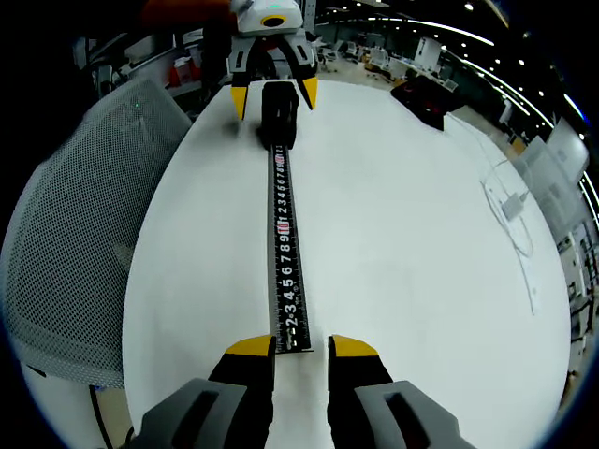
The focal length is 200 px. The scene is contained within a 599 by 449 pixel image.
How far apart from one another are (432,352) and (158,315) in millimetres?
252

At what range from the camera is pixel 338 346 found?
0.291ft

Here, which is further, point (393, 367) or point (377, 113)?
point (377, 113)

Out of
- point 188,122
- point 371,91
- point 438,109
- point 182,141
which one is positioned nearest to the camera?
point 182,141

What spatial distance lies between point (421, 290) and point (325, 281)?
0.320 ft

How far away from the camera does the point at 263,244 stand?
0.575ft

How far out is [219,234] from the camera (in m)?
0.178

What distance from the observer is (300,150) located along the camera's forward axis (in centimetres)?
24.9

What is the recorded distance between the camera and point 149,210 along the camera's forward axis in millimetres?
187

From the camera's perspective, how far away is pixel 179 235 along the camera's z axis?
0.571 ft

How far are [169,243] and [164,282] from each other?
0.041m

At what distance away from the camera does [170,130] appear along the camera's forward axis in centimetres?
26.3

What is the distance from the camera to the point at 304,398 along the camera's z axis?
0.370 feet

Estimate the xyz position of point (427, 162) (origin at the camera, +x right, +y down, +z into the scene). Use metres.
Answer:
(0.212, -0.128, 0.269)

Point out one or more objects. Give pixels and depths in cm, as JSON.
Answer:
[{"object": "blade", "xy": [284, 253], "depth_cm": 16.4}]

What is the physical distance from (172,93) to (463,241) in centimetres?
138.2

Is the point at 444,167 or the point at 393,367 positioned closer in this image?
the point at 393,367

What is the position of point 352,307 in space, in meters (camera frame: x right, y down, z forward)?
(0.041, 0.057, 0.153)
